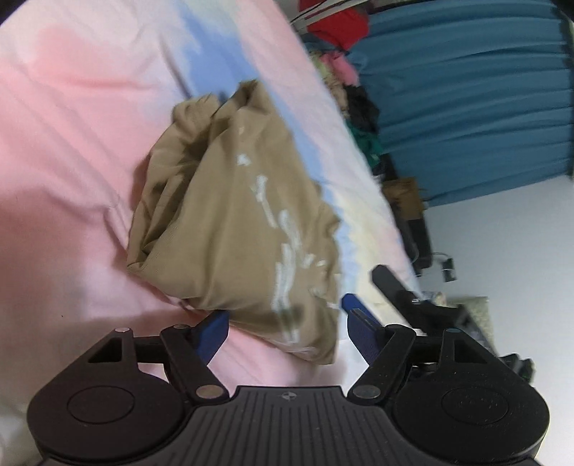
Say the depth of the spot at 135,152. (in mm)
175 millimeters.
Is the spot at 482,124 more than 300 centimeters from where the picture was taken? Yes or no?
No.
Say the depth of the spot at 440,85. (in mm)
1288 millimeters.
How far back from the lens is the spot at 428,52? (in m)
1.107 meters.
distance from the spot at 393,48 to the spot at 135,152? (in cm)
164.9 centimeters.
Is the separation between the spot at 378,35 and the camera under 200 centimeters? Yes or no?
Yes.
